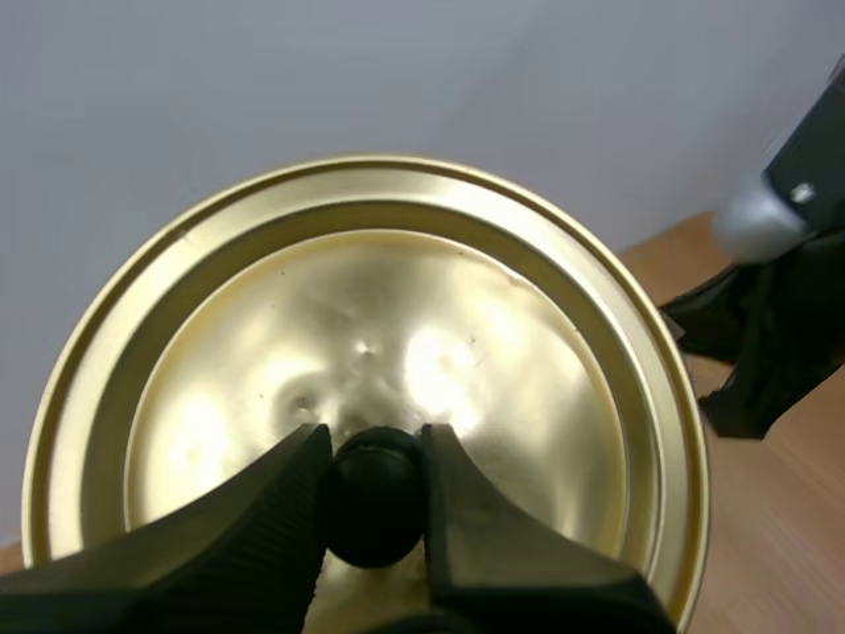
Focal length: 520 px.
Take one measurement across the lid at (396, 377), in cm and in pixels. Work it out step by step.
True span ≈ 15.9 cm
Edge pixels: (66, 346), (694, 406)
Span in the image = √((694 − 66)² + (406 − 346)²) = 631 px
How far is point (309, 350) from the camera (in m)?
0.143
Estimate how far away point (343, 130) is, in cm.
32.5
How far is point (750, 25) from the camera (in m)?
0.453
